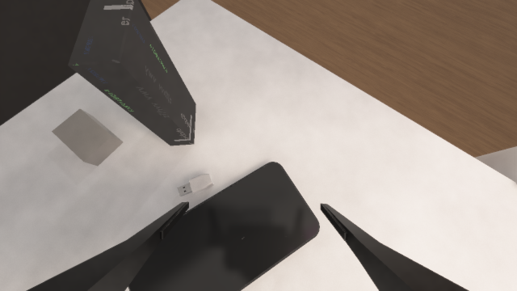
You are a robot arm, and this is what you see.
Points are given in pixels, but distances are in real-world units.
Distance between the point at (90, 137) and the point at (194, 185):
11 cm
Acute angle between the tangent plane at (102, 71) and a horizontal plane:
90 deg
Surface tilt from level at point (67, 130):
0 deg
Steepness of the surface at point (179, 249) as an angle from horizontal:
0 deg
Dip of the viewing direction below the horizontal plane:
70 deg
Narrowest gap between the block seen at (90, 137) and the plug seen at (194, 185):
8 cm
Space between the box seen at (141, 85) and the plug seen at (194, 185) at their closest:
4 cm
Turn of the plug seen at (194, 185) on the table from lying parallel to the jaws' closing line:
24 deg
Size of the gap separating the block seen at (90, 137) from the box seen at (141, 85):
5 cm
